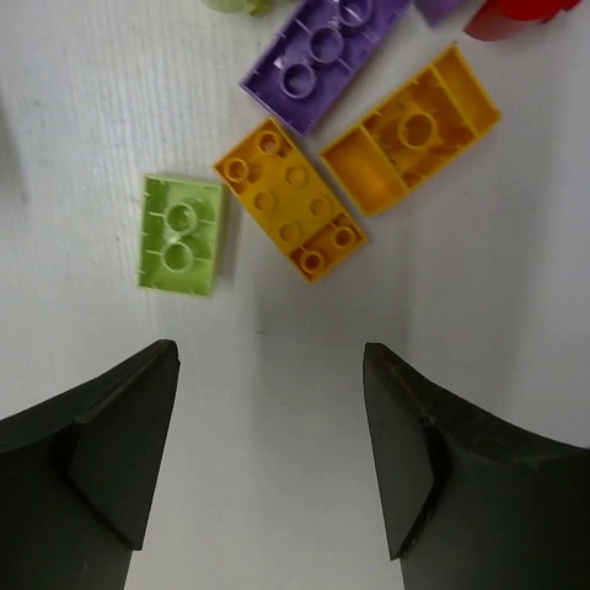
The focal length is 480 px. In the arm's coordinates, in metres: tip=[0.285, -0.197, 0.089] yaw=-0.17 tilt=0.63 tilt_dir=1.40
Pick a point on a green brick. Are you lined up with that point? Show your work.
Green brick: at (184, 209)
Spot straight below the gripper: (275, 292)
Error right in the picture ≈ -0.037 m
Error up in the picture ≈ 0.039 m
Picture right, in the arm's axes = (cos(yaw), sin(yaw)) = (cos(-0.17), sin(-0.17)) = (0.986, -0.169)
Picture up, in the arm's axes = (-sin(yaw), cos(yaw)) = (0.169, 0.986)
Move = error right * picture right + error up * picture up = -0.037 * (0.986, -0.169) + 0.039 * (0.169, 0.986) = (-0.030, 0.045) m
New position = tip + move = (0.285, -0.197) + (-0.030, 0.045) = (0.255, -0.152) m
Length of the move = sqrt((-0.030)^2 + 0.045^2) = 0.054 m
Lined up (within 0.02 m)? 0.054 >= 0.02, so no
